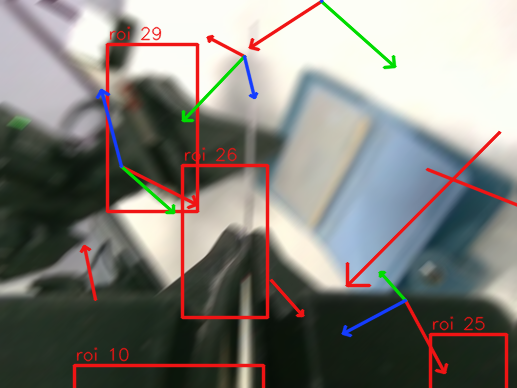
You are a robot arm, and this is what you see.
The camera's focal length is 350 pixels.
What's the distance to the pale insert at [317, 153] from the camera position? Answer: I'd say 25.9 centimeters.
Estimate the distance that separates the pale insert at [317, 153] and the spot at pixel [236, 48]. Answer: About 15.7 centimeters.
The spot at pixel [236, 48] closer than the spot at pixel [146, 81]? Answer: No.
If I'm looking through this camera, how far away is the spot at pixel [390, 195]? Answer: 20.8 centimeters from the camera.
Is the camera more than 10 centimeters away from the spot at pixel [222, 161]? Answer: Yes.
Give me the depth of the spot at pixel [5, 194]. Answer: Somewhere near 24.9 centimeters.
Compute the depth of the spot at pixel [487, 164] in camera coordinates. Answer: Approximately 17.7 centimeters.
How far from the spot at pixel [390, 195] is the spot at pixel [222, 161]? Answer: Close to 13.1 centimeters.
